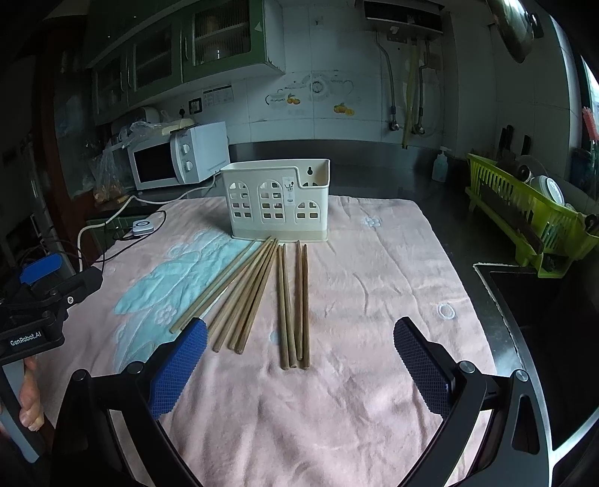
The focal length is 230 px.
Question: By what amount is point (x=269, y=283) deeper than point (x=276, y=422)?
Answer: roughly 16.8 centimeters

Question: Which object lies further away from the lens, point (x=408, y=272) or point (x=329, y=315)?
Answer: point (x=408, y=272)

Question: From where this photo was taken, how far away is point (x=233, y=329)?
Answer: roughly 27.2 centimeters

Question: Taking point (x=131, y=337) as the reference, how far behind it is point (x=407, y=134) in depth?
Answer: roughly 66.5 centimeters

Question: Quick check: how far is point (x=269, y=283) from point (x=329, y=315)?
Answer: roughly 10.7 centimeters

